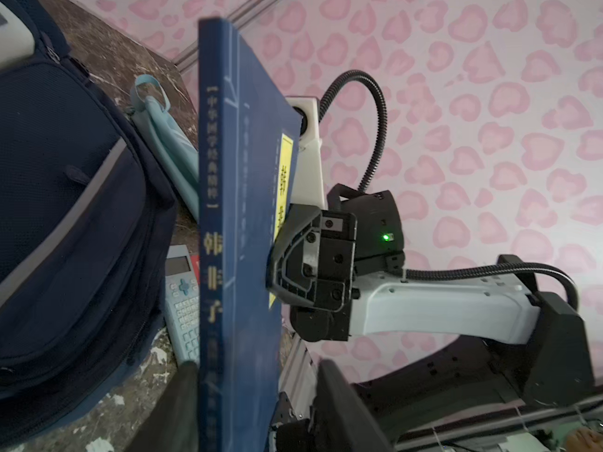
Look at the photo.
Suppose a cable pulls the blue book @ (247, 117) and the calculator @ (182, 288) toward the lens at the same speed. Does the calculator @ (182, 288) arrive first? Return JSON.
Answer: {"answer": "no"}
If you scatter-plot the objects' pixel coordinates on matplotlib's default y-up axes without inverting them, which of the calculator @ (182, 288) or the blue book @ (247, 117) is plotted higher? Return JSON.
Answer: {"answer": "the calculator"}
Zoomed in at the bottom of this image and scrolling up, which of the blue book @ (247, 117) or the calculator @ (182, 288) comes into view first? Return JSON.
Answer: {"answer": "the calculator"}
